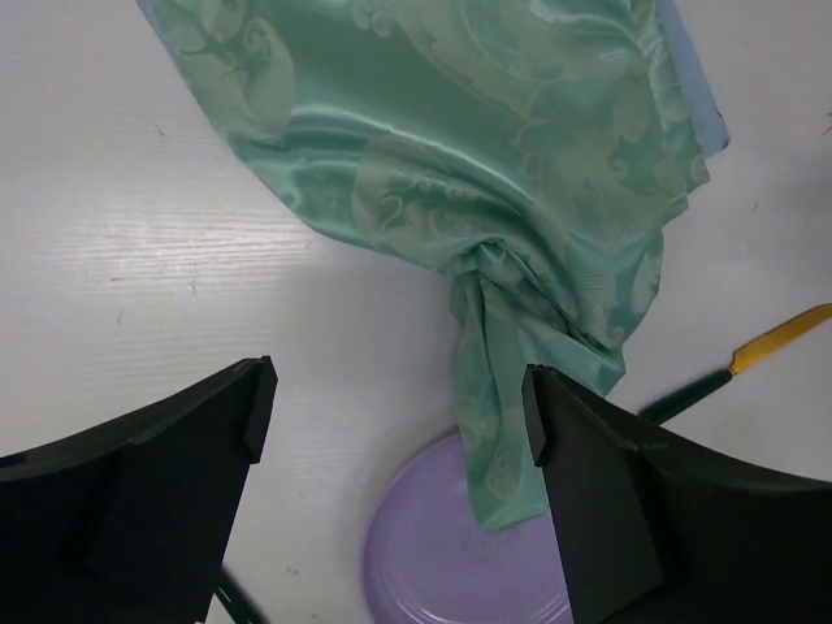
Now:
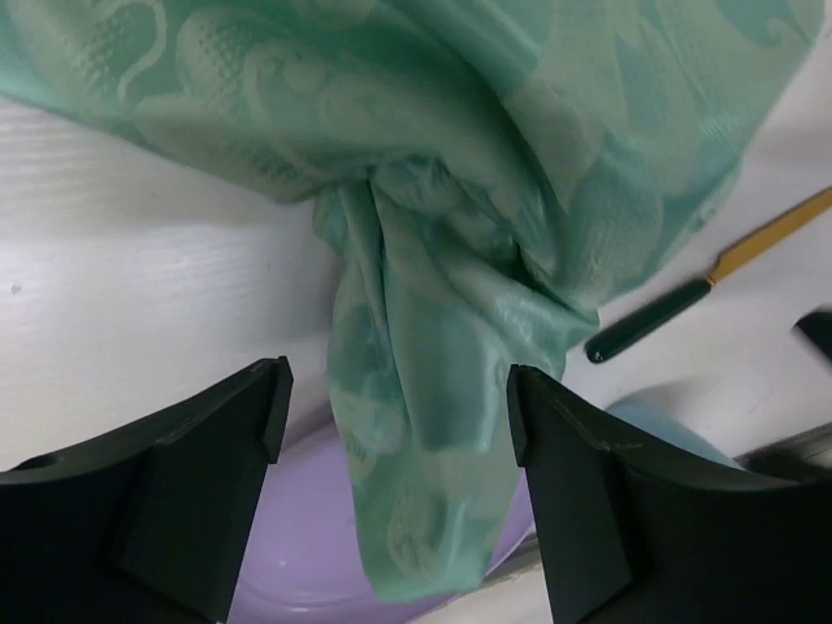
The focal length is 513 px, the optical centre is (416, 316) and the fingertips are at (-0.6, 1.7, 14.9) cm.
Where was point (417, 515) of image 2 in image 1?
[505, 461]
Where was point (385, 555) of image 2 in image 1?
[485, 492]
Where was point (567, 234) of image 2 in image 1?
[573, 285]
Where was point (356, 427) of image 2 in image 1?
[469, 419]
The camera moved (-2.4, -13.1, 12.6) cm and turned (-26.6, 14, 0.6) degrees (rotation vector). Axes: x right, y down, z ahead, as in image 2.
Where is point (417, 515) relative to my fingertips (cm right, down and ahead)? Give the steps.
Match in image 1: (505, 461)
Lens distortion: small
Without the rotation = (505, 461) rotated by (26.6, -14, -0.6) degrees = (376, 216)
Shift in y = 216 - 515 = -299 px
Pixels from centre = 216 - 316 = -100 px
Depth = (focal length * move down - pixels from centre * move ahead) / shift = (513 * (-13.1) - (-100) * 12.6) / (-299) = (-6720.3 - (-1260)) / (-299) = -5460.3 / (-299) = 18.3 cm
Right of the camera = (x - centre x) * depth / focal length = (417 - 416) * 18.3 / 513 = 0.0 cm
Down from the camera = (y - centre y) * depth / focal length = (515 - 316) * 18.3 / 513 = 7.1 cm
Offset = (right, down, depth) - fingertips = (0.0, 7.1, 18.3) - (-0.6, 1.7, 14.9) = (0.6, 5.4, 3.4) cm
Between the fingers? no
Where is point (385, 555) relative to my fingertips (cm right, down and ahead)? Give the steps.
Match in image 1: (485, 492)
Lens distortion: small
Without the rotation = (485, 492) rotated by (26.6, -14, -0.6) degrees = (357, 246)
Shift in y = 246 - 555 = -309 px
Pixels from centre = 246 - 316 = -70 px
Depth = (focal length * move down - pixels from centre * move ahead) / shift = (513 * (-13.1) - (-70) * 12.6) / (-309) = (-6720.3 - (-882)) / (-309) = -5838.3 / (-309) = 18.9 cm
Right of the camera = (x - centre x) * depth / focal length = (385 - 416) * 18.9 / 513 = -1.1 cm
Down from the camera = (y - centre y) * depth / focal length = (555 - 316) * 18.9 / 513 = 8.8 cm
Offset = (right, down, depth) - fingertips = (-1.1, 8.8, 18.9) - (-0.6, 1.7, 14.9) = (-0.5, 7.1, 4.0) cm
Between the fingers? no
